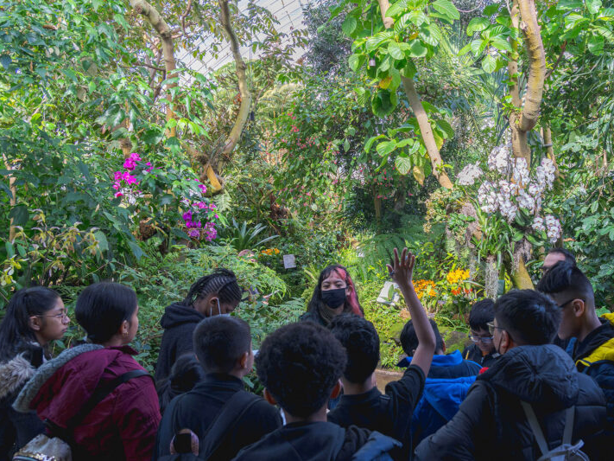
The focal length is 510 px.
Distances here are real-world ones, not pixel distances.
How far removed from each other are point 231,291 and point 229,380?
1102 mm

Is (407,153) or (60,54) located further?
(407,153)

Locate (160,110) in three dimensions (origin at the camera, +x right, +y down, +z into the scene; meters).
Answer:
(-1.68, -1.37, 5.77)

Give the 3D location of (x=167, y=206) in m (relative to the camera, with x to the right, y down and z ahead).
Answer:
(-1.30, -0.22, 4.69)

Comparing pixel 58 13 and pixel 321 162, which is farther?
pixel 321 162

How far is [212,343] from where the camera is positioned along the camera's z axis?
161 centimetres

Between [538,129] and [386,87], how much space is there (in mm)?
2136

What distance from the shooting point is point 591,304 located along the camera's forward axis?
6.97 feet

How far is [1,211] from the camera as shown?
12.0 ft

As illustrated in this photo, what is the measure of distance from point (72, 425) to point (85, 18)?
342cm

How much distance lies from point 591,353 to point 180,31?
676cm

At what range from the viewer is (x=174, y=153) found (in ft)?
14.9

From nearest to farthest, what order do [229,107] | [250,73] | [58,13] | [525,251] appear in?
1. [58,13]
2. [525,251]
3. [250,73]
4. [229,107]

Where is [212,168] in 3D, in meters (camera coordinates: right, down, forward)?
(-1.26, -0.82, 6.68)

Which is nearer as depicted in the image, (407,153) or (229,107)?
(407,153)

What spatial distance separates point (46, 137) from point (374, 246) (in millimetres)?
5828

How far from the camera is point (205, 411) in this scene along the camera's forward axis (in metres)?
1.57

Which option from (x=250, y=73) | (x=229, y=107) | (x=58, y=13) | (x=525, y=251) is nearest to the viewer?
(x=58, y=13)

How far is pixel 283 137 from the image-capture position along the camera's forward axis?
8.28 m

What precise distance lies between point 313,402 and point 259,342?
246 centimetres

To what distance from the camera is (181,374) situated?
190cm

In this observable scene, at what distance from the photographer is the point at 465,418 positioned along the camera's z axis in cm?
152

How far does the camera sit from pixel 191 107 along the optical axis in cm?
524
